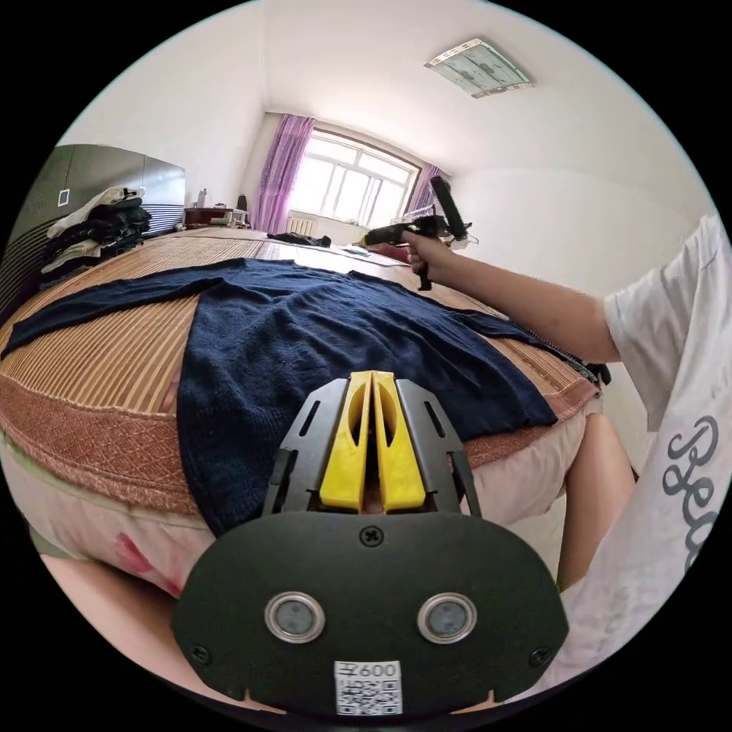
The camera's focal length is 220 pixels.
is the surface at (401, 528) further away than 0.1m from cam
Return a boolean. false
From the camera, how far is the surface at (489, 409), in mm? It's roughly 274mm from the lens.
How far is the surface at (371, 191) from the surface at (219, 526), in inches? approx 219.5in
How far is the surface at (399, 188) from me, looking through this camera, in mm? 3915mm.
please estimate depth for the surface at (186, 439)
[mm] 117mm, roughly.
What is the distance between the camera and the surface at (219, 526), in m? It's 0.089m away.
